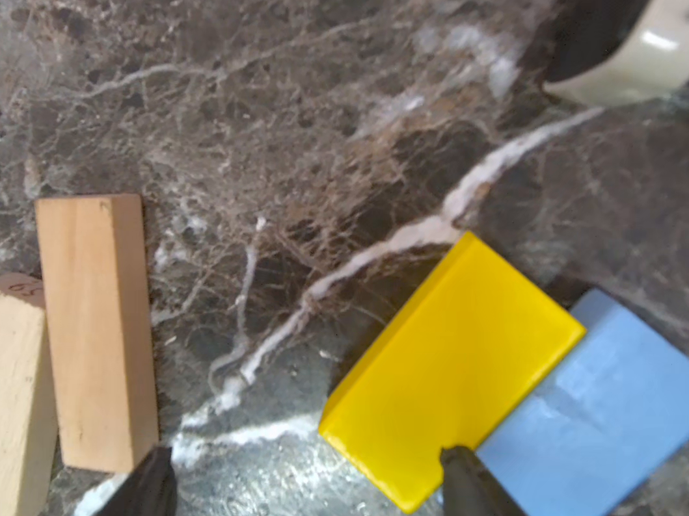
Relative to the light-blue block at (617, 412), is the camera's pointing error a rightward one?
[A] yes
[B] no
[B]

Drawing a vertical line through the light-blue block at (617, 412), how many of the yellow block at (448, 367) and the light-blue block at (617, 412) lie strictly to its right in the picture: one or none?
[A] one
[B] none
[B]

